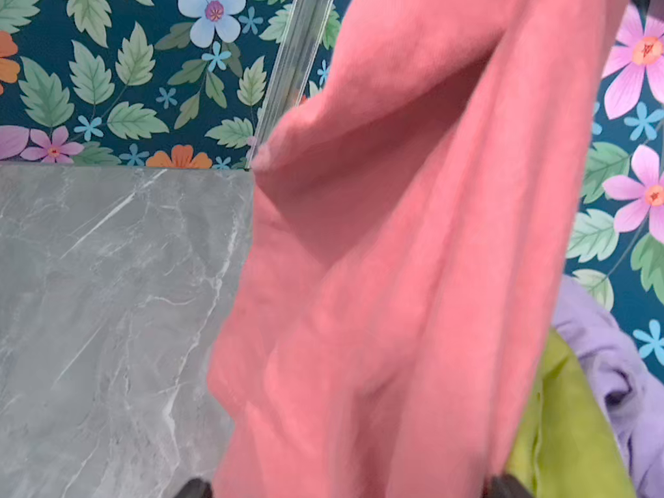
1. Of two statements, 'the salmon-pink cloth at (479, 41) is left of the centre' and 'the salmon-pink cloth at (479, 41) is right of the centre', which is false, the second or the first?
the first
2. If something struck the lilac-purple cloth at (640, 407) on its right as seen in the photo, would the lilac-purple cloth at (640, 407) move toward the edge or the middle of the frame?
the middle
